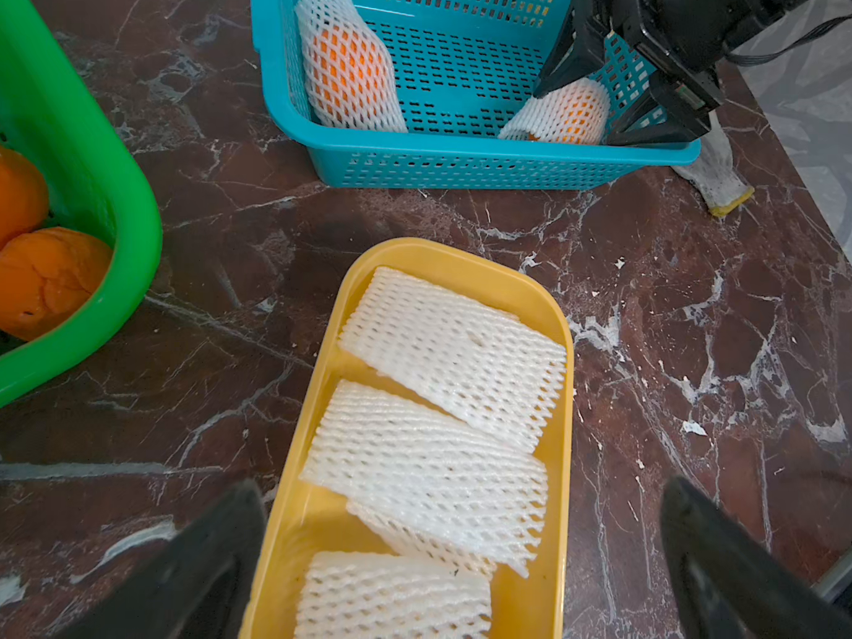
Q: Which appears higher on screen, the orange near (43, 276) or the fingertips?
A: the orange near (43, 276)
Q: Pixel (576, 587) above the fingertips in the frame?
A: no
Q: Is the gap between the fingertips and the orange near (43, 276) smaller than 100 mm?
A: no
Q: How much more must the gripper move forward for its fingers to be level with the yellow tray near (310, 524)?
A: 97 mm
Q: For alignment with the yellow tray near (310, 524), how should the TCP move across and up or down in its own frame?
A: left 90 mm and down 157 mm
